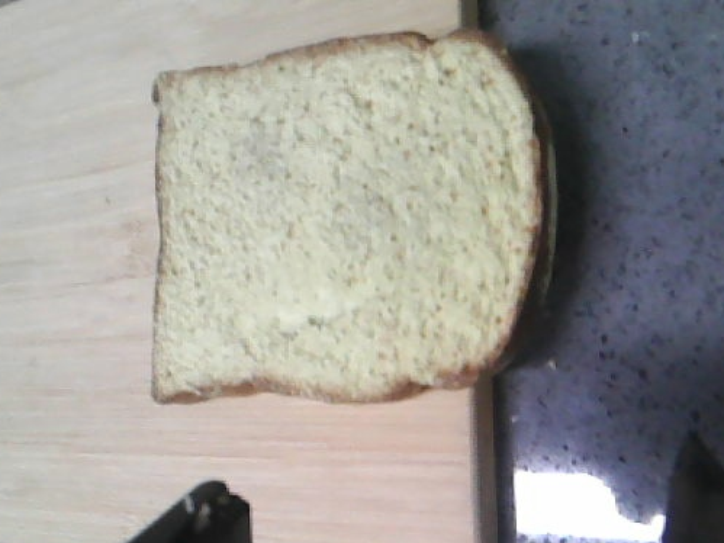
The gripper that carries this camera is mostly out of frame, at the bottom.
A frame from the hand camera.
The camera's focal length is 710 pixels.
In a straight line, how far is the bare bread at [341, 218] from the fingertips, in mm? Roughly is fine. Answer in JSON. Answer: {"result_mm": 130}
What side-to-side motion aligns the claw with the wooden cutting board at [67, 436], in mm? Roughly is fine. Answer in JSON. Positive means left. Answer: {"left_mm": 156}
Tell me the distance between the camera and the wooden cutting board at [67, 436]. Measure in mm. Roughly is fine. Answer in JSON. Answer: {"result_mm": 295}
